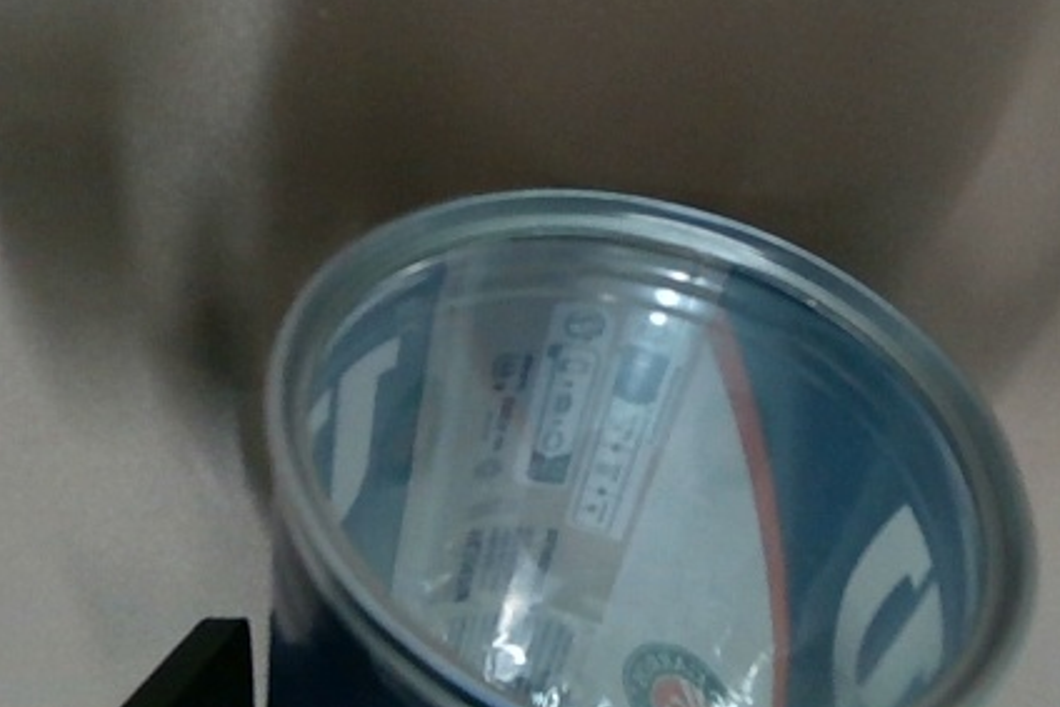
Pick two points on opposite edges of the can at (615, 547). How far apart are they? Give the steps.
Physical size ≈ 9.6 cm
Edges: (276, 547), (1031, 547)
Apparent size = 1031 − 276 = 755 px
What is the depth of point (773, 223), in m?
0.135
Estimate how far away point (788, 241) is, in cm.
13.7
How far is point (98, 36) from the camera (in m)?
0.114
